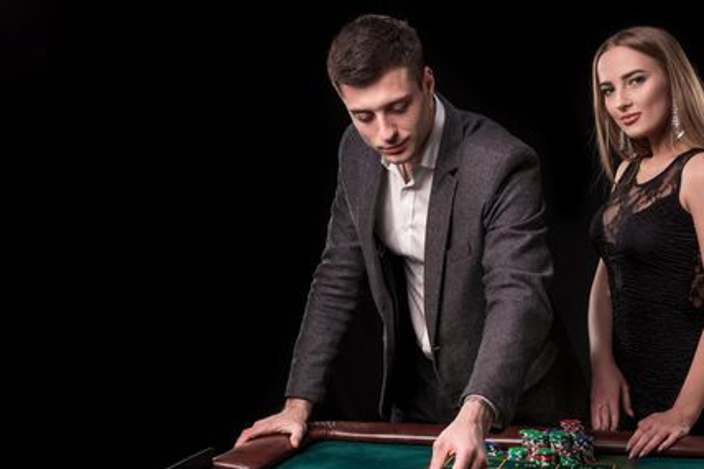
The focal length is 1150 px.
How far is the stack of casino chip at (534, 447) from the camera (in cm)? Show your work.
Opposite edges: (536, 428), (536, 464)
Physical size ~ 8.9 cm
Size in pixels = 464 - 428 = 36 px
Distance = focal length * physical size / size in pixels = 1150 * 8.9 / 36 = 284.3 cm
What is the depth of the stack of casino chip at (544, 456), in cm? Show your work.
Opposite edges: (528, 456), (556, 456)
Physical size ~ 6.8 cm
Size in pixels = 556 - 528 = 28 px
Distance = focal length * physical size / size in pixels = 1150 * 6.8 / 28 = 279.3 cm
